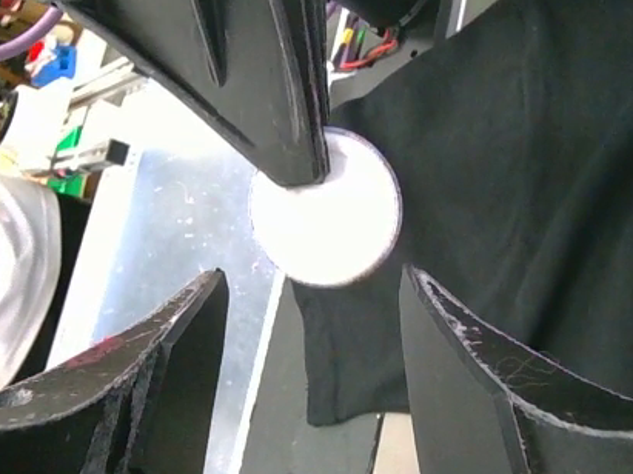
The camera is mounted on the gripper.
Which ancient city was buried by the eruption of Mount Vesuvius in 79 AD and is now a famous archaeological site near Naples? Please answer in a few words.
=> Pompeii
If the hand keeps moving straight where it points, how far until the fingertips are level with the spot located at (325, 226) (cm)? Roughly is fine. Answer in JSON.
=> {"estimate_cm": 2}
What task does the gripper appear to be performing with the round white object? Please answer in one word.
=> Grasping
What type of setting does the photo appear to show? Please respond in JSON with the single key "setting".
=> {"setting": "cluttered workshop or lab"}
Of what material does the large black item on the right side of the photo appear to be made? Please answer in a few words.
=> Cloth or fabric
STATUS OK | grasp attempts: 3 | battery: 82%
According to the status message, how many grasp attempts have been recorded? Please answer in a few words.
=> 3 attempts
